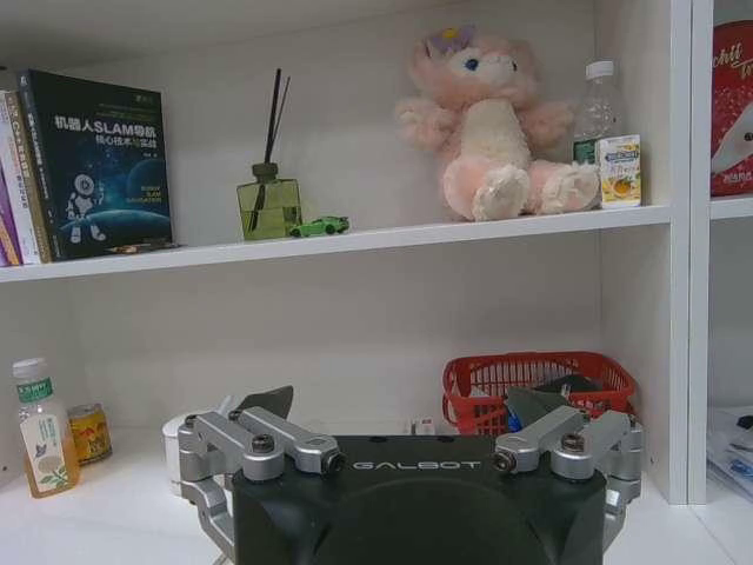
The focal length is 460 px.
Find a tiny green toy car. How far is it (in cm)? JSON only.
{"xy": [320, 225], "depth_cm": 24.2}
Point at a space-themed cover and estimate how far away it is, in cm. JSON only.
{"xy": [100, 159], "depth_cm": 27.3}
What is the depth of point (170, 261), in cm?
22.3
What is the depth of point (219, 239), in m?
0.318
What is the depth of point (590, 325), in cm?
29.4
